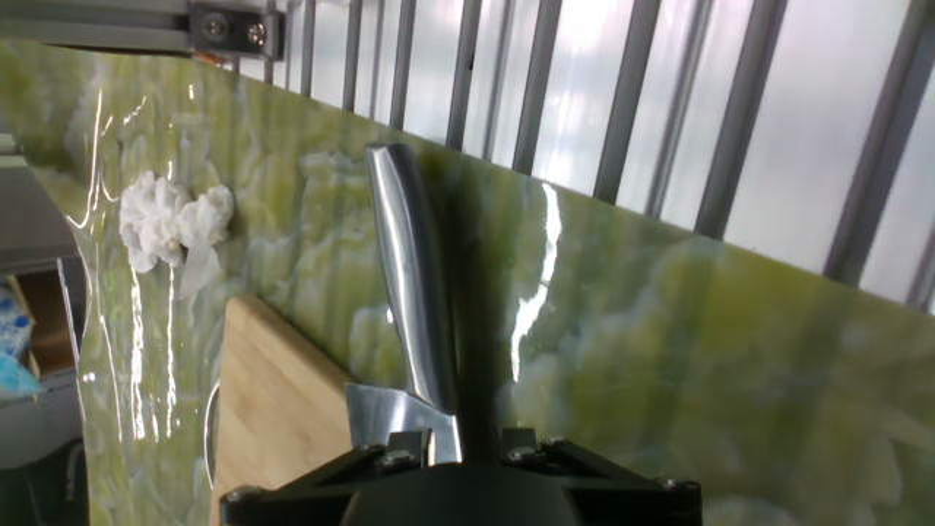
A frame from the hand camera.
**How far from the camera would you say the handle at <406, 228> is?**
The handle at <406, 228> has a depth from the camera of 0.275 m.

**Longest visible extent of the handle at <406, 228>?**
End to end, the handle at <406, 228> spans about 0.113 m.

